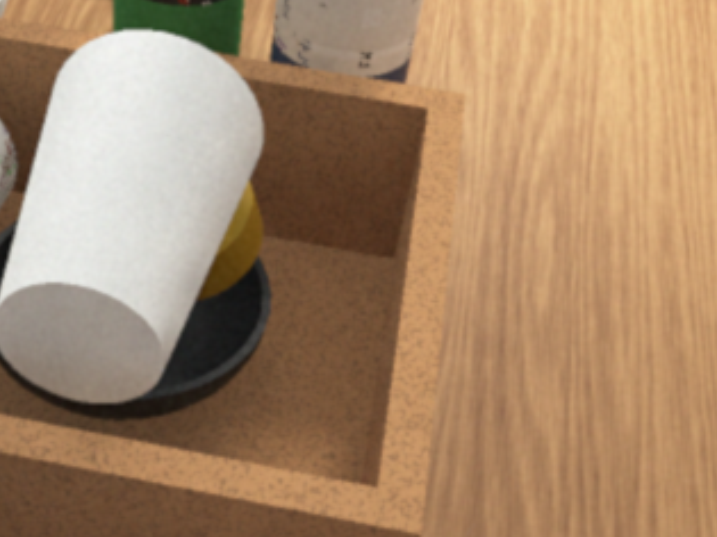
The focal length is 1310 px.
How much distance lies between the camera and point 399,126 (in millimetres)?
483

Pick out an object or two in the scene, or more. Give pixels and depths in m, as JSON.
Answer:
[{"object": "cup", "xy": [124, 212], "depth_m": 0.361}]

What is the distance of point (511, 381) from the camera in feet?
1.602

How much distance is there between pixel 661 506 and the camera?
0.455m

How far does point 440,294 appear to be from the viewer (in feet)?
1.329

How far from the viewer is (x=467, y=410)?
0.474m

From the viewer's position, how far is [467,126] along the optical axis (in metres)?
0.603

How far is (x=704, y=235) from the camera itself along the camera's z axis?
1.862 ft
